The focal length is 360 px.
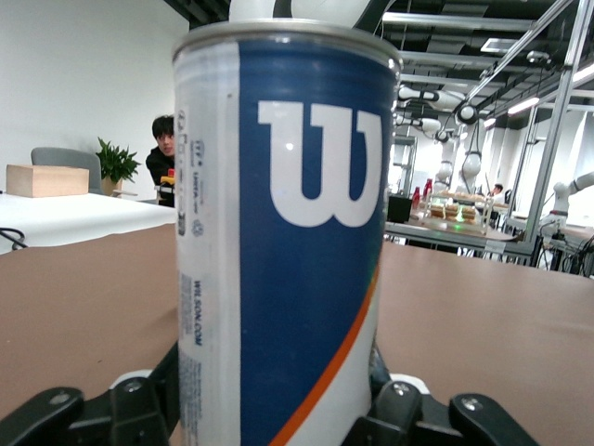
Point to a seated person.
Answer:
[162, 150]

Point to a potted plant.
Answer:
(116, 161)

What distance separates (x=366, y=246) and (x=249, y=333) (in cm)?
3.7

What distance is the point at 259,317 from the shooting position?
0.290 ft

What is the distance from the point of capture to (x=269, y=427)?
0.092 metres

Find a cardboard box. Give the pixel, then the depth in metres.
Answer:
(37, 180), 1.117 metres

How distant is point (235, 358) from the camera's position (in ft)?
0.298

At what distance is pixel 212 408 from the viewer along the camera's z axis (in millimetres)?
94

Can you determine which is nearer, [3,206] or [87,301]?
[87,301]

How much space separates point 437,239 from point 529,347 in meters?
1.248

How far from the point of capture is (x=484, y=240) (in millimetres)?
1641

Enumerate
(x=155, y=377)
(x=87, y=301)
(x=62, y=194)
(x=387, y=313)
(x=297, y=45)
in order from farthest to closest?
(x=62, y=194), (x=387, y=313), (x=87, y=301), (x=155, y=377), (x=297, y=45)

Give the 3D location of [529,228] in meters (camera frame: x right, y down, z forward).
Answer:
(1.074, 0.005, 1.670)

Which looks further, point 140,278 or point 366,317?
point 140,278

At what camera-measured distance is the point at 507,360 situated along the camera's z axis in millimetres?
426

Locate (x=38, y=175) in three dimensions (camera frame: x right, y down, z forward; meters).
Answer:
(-0.823, -0.163, 1.122)

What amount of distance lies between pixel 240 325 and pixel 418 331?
1.460 ft

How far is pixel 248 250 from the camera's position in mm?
86

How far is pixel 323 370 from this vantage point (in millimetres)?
93

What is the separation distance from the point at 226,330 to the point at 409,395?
0.060 metres
